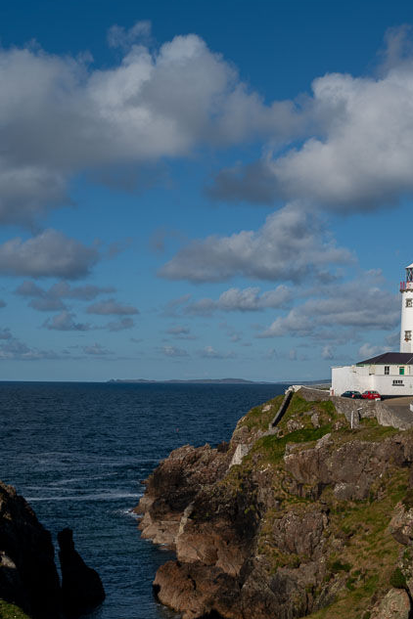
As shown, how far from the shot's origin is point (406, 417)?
61.6 metres

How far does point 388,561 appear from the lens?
3978cm

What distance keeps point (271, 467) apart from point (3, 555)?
2772cm

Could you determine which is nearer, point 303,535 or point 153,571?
point 303,535

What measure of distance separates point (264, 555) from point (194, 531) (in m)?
13.7

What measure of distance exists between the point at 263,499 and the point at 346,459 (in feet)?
33.0

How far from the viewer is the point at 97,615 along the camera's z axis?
5641cm

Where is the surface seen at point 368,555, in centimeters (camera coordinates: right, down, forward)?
(1107, 1689, 4271)

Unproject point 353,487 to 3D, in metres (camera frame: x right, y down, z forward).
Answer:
(12.51, 15.17, 53.63)

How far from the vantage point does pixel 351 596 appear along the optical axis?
39.5 meters

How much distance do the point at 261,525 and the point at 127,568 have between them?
1863 cm

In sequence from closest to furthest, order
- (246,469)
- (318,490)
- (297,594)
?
(297,594) → (318,490) → (246,469)

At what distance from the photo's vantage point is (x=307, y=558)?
164ft

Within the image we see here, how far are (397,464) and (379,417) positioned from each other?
40.7 ft

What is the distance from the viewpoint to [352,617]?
36978 mm

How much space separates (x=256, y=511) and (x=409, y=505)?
28030 millimetres

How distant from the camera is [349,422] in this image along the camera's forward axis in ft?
224

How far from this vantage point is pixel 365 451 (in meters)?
55.4

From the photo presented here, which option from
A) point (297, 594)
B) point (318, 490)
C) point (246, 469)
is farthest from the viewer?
point (246, 469)

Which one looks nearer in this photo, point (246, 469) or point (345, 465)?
point (345, 465)

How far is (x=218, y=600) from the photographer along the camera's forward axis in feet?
175

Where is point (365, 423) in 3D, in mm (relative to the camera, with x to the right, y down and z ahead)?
(16422, 11907, 65747)

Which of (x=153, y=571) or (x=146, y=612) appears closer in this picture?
(x=146, y=612)
